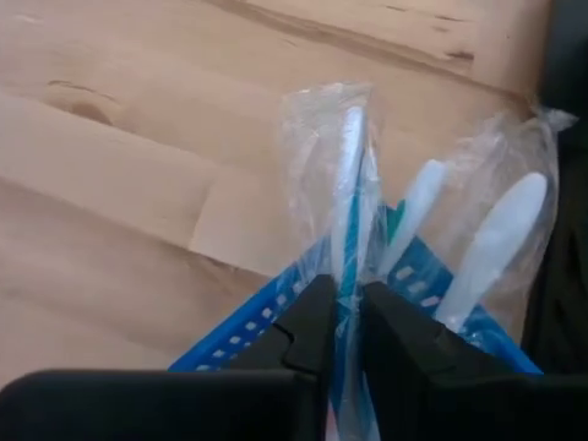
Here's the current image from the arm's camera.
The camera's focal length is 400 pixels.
Determine whether point (473, 107) is positioned farther from the camera than point (566, 324).
A. Yes
B. No
Answer: A.
If I'm looking through this camera, how far away is point (390, 366)?
A. 76 mm
B. 44 mm
C. 128 mm
Answer: A.
Which of point (177, 81) and point (74, 361) is at the front, depth-wise?
A. point (177, 81)
B. point (74, 361)
Answer: B.
How far would I have to move to get from point (177, 81) to point (566, 324) in a straight line?
A. 121 mm
B. 215 mm
C. 384 mm
Answer: B.
Out of point (369, 301) and point (21, 227), which is closer in?
A. point (21, 227)
B. point (369, 301)
Answer: B.
How far from point (390, 366) is point (369, 301)?
Answer: 16 mm
distance from point (473, 107) to point (74, 361)?
A. 370 mm
B. 229 mm
C. 598 mm
Answer: B.
